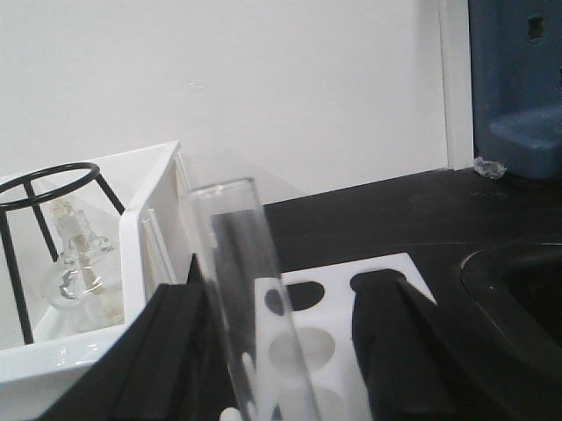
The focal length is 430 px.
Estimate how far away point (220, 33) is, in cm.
45.8
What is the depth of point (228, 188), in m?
0.099
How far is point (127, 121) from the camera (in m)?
0.488
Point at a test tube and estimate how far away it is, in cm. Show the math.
Location: (247, 293)
Edge pixels: (215, 316), (287, 296)
Size in pixels = sqrt((287 - 215)**2 + (316 - 296)**2) = 75 px
True size ~ 1.8 cm
Depth = focal length * true size / size in pixels = 430 * 1.8 / 75 = 10.3 cm
